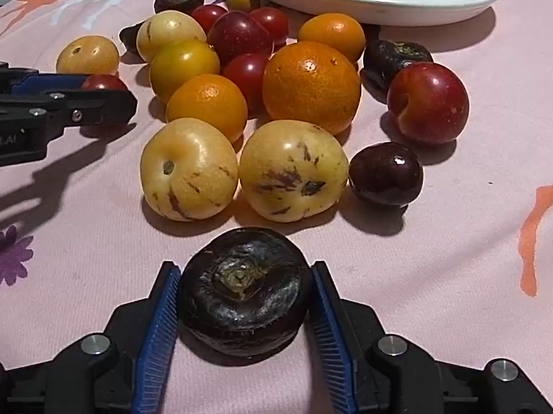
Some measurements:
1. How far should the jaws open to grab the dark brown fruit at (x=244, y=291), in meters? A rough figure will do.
0.04 meters
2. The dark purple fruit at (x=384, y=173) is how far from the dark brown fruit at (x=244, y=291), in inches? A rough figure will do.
3 inches
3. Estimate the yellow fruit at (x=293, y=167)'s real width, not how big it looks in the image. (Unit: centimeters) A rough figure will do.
4 centimeters
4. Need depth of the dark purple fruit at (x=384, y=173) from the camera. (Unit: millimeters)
137 millimeters
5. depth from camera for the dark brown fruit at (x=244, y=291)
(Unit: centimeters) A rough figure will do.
11 centimeters
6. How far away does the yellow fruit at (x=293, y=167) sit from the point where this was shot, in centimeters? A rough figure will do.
13 centimeters
